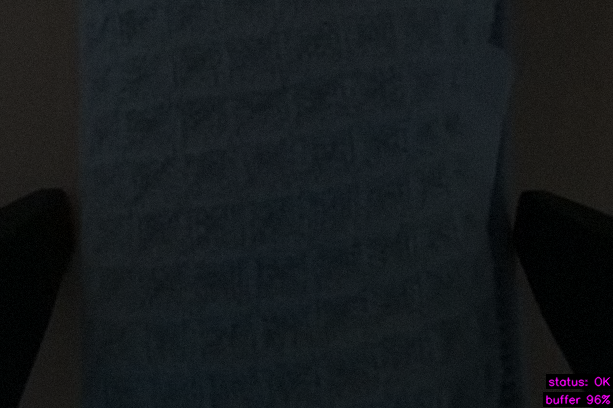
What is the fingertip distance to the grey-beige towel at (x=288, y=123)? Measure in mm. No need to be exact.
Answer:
The gap is 26 mm.
